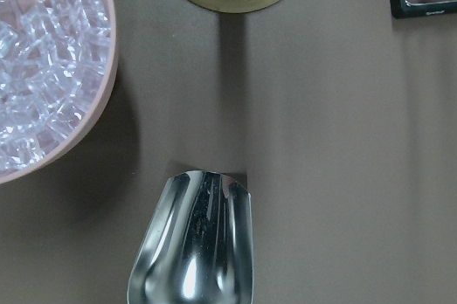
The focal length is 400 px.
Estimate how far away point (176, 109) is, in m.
0.350
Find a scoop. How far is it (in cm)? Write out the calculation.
Position in the image: (189, 275)
Edges: (128, 287), (252, 287)
Apparent size = 252 − 128 = 124 px
True size ≈ 10.0 cm
Distance from the camera = focal length × true size ÷ apparent size = 400 × 10.0 ÷ 124 = 32.3 cm
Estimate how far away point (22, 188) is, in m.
0.346
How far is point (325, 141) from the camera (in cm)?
35.6
